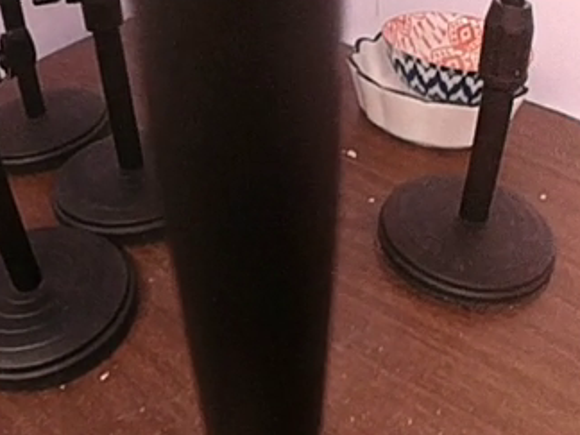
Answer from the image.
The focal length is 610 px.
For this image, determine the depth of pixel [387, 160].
About 0.427 metres.
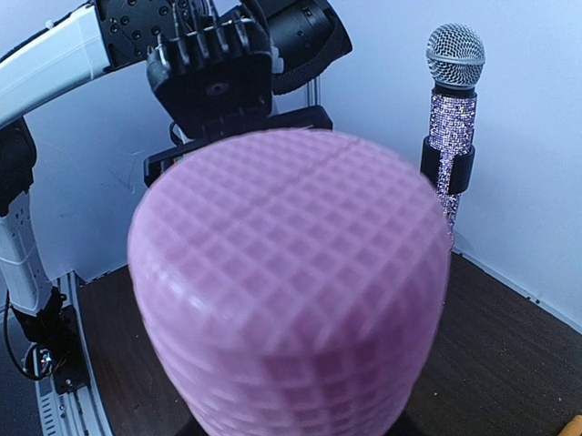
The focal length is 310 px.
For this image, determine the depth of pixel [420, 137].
About 0.599 metres.
